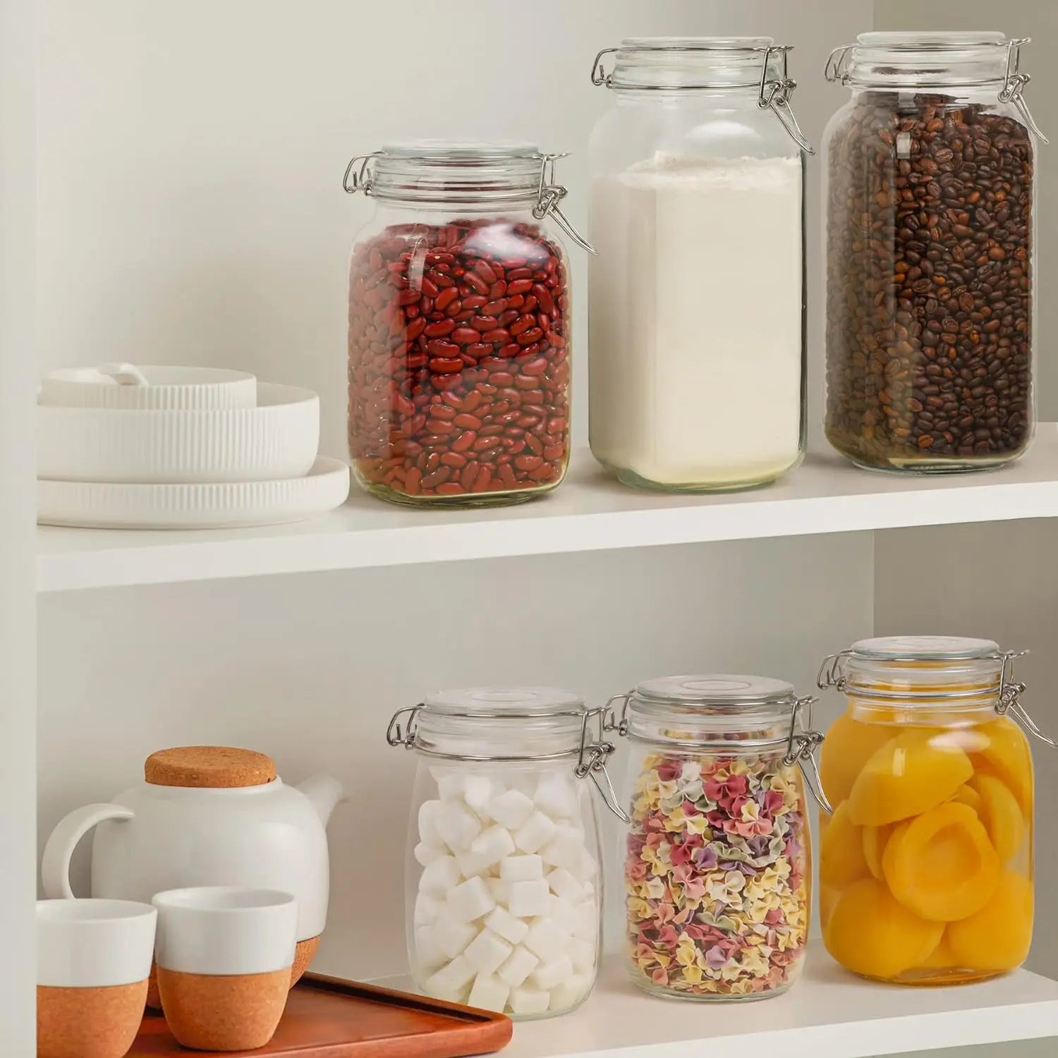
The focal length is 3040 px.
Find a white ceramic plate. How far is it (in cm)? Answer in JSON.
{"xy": [194, 503], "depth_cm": 146.9}
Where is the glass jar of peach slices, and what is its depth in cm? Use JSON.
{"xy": [927, 810], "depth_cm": 164.8}
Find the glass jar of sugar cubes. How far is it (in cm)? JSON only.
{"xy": [505, 848], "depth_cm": 159.4}
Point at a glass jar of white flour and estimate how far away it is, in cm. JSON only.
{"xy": [696, 266], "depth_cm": 155.6}
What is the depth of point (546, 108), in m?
1.741
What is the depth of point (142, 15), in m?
1.634
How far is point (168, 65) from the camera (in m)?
1.643
